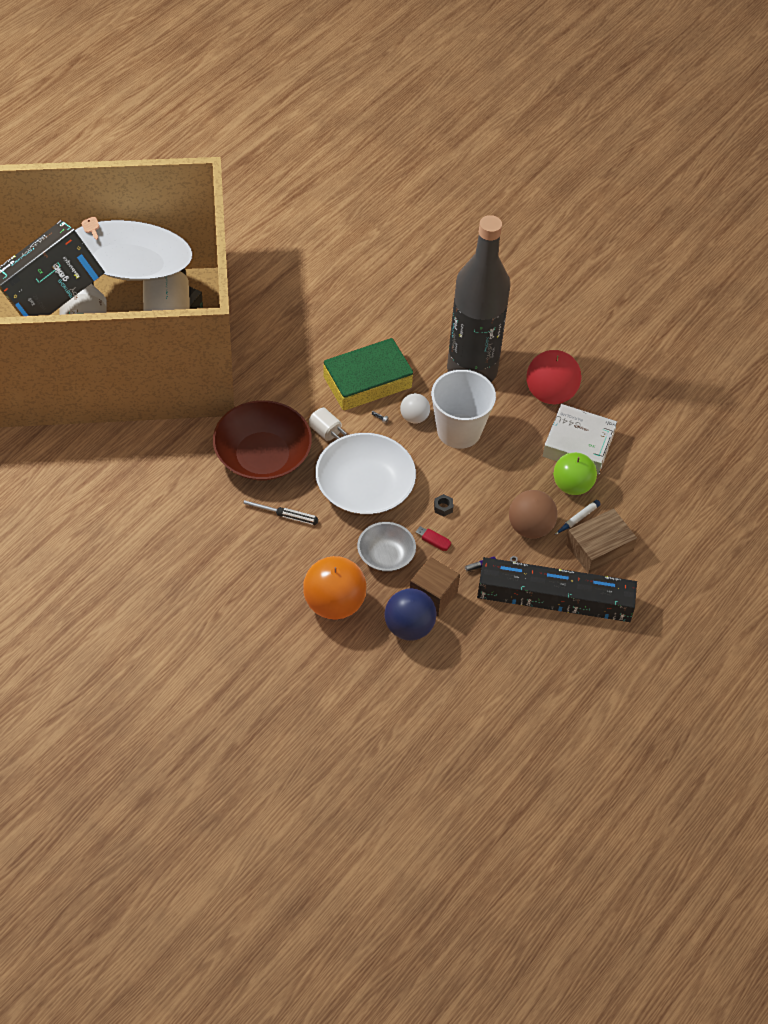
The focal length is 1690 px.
- Estimate the camera's range to the block located at (601, 540). Tell me briefly.
- Maybe 7.5 ft.
- Find the distance between the bottle located at (480, 306) and the camera. Tell me briefly.
- Depth: 7.7 ft.
- Need depth of the pen located at (579, 516) from the camera. Tell me briefly.
- The pen located at (579, 516) sits about 7.7 ft away.
- How much distance separates the camera from the spot at pixel (173, 243)? Tell me briefly.
- It's about 8.1 ft away.
- Does the gap between the lens and the spot at pixel (555, 377) exceed 4.2 ft? Reply YES or NO.
- YES.
- The pen located at (579, 516) and the ball located at (533, 514): distance? Tell me briefly.
- I'd say 0.3 ft.
